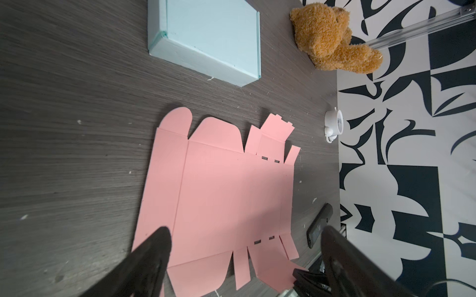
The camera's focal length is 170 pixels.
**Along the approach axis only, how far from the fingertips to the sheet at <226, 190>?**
Something like 0.139 m.

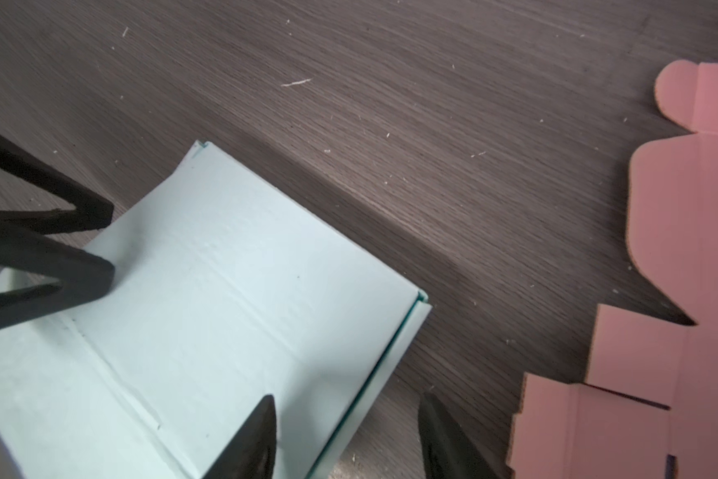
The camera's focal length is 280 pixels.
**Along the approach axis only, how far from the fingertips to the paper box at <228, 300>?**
Something like 0.037 m.

